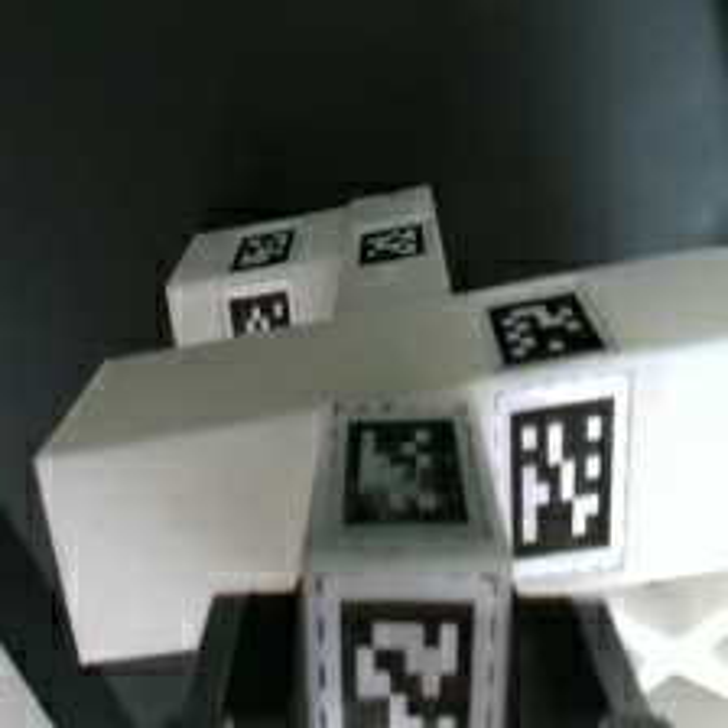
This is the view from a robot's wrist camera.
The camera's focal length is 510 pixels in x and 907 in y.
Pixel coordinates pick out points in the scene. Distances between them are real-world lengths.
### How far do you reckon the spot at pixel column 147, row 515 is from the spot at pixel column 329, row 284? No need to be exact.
6 cm

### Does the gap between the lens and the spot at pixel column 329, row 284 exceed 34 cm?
nope

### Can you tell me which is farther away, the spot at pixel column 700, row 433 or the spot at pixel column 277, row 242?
the spot at pixel column 277, row 242

